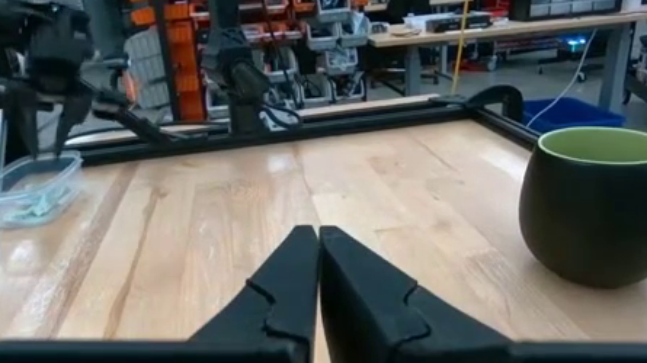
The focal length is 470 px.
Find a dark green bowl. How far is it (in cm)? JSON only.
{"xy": [601, 205], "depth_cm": 32.1}
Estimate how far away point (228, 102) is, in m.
0.735
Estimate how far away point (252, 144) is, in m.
0.741
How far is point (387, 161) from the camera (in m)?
0.635
